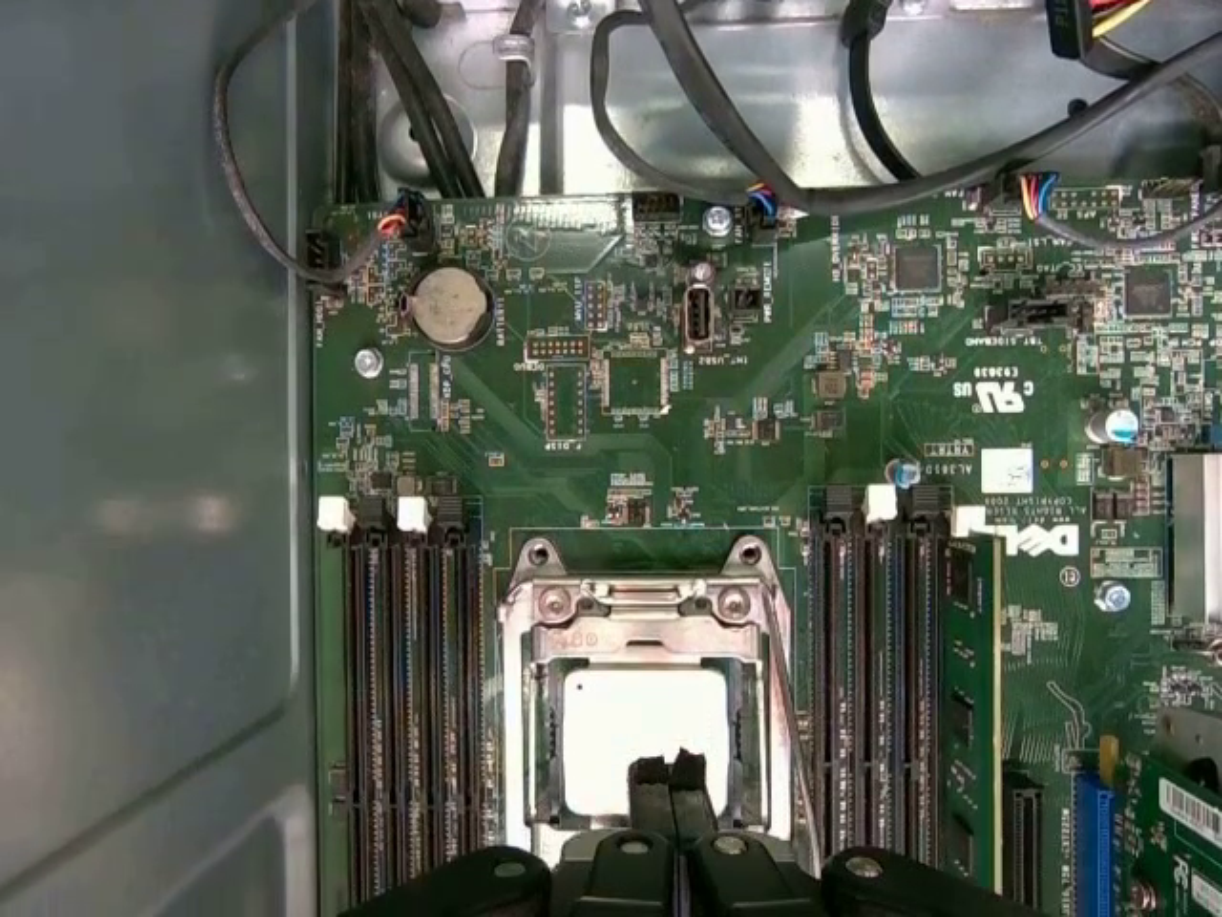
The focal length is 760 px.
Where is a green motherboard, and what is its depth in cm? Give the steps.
Position in the image: (936, 400)
Endpoints: (317, 553), (1169, 553)
Apparent size = 1169 - 317 = 852 px
Real size ≈ 22.2 cm
Depth = focal length × real size / apparent size = 760 × 22.2 / 852 = 19.8 cm
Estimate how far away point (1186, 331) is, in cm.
19.1
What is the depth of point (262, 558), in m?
0.19
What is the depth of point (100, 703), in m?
0.13
